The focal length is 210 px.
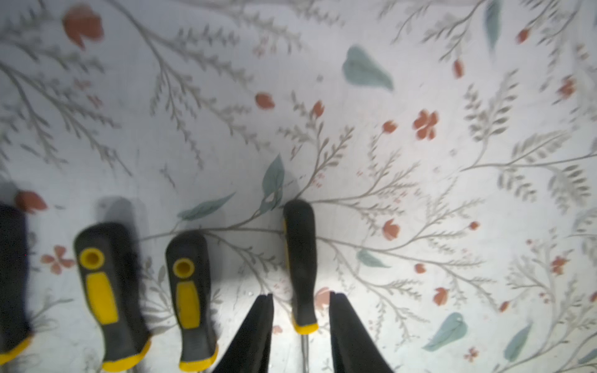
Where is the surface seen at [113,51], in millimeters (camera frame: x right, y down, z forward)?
(-80, -55, 90)

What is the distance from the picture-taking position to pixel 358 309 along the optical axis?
0.12 m

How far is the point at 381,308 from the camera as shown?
12.3 centimetres

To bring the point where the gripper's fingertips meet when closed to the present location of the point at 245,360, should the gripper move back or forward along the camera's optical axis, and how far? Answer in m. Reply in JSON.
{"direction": "back", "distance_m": 0.035}

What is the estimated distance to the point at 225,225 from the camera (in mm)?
104

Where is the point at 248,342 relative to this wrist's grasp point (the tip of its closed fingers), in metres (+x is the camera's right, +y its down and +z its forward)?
(-0.016, -0.004, -0.029)

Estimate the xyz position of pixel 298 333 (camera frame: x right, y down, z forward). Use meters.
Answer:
(0.000, 0.069, 0.104)

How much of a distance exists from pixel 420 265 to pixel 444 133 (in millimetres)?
74

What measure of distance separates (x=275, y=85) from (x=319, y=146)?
1.40 inches

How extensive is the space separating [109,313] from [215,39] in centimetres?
12.0

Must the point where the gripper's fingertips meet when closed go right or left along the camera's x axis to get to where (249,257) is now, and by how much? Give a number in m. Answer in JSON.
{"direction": "left", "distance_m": 0.025}

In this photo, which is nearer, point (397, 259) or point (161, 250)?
point (161, 250)

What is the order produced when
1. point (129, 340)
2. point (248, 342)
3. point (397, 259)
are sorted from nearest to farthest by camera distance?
point (248, 342)
point (129, 340)
point (397, 259)

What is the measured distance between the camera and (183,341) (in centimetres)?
9.4

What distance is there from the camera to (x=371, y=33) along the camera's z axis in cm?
10.9

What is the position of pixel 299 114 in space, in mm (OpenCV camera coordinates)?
(1, -34, 106)

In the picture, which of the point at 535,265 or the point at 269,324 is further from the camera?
the point at 535,265

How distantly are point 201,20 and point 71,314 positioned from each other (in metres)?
0.14

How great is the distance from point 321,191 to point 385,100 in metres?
0.06

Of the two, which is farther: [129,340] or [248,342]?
[129,340]

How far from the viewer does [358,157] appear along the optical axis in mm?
113

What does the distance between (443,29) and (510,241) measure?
130mm

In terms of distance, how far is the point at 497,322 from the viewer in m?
0.14

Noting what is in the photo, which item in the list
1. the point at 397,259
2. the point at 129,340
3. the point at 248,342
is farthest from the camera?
the point at 397,259

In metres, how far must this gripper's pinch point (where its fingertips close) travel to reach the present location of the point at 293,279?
0.01

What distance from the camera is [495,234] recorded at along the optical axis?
0.13 m

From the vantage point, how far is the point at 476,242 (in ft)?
0.43
